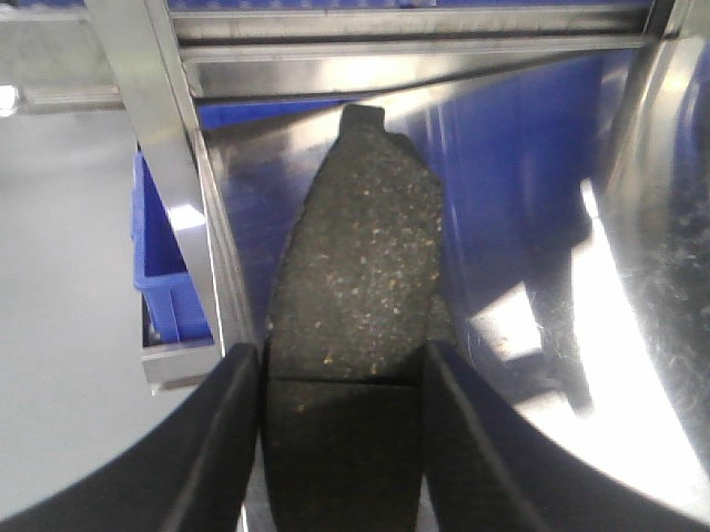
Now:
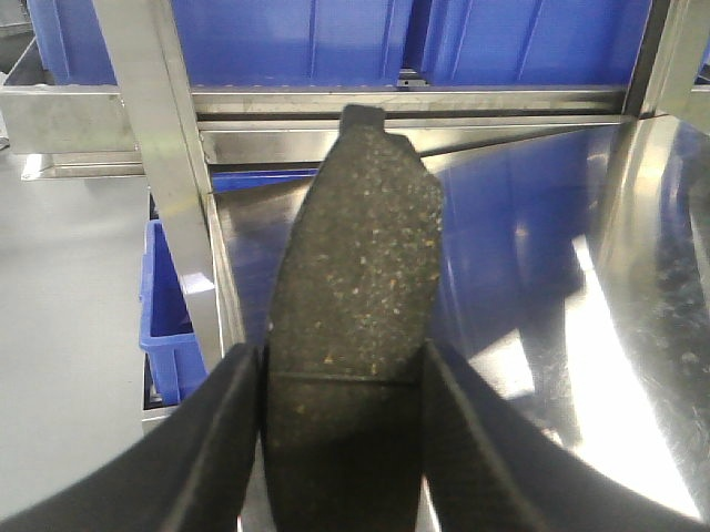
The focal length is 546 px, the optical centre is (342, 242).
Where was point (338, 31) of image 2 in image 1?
out of view
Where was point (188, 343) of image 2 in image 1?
[183, 283]
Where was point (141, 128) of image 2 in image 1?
[117, 58]
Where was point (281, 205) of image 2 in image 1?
[274, 144]
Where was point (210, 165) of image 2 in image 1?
[195, 98]
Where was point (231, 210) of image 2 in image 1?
[221, 149]
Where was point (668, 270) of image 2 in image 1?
[689, 215]
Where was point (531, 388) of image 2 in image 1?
[540, 346]
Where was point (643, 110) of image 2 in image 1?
[668, 29]
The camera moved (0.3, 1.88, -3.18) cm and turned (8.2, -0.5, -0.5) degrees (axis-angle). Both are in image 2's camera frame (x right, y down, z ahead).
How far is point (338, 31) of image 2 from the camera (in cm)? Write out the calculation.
In image 1: out of view, so can't triangulate
Depth by eye ≈ 69.5 cm
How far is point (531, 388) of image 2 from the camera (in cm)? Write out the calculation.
In image 1: (540, 346)
Lens distortion: small
Without the rotation = (540, 346) rotated by (-8.2, 0.5, 0.5) degrees = (552, 432)
Disparity in y = 432 - 388 = 44 px
Pixels from centre = 432 - 242 = 190 px
Depth = (focal length · move down - pixels from centre · move ahead) / disparity = (546 · 1.88 - 190 · (-3.18)) / 44 = (1026.48 - (-604.2)) / 44 = 1630.68 / 44 = 37.1 cm
